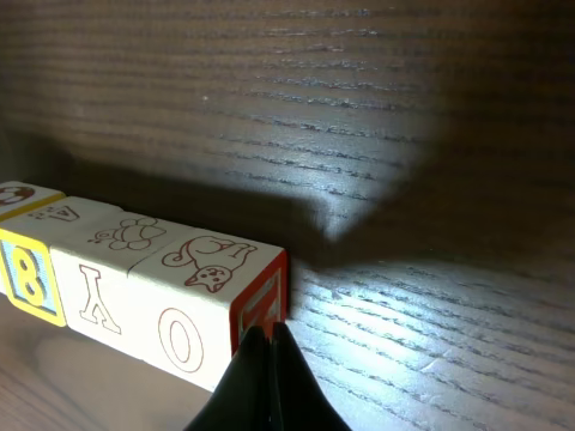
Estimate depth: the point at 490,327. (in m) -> 0.095 meters
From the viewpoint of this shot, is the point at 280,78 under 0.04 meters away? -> Nope
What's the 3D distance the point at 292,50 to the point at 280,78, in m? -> 0.007 meters
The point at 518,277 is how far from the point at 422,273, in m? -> 0.020 meters
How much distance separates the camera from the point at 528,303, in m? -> 0.090 meters
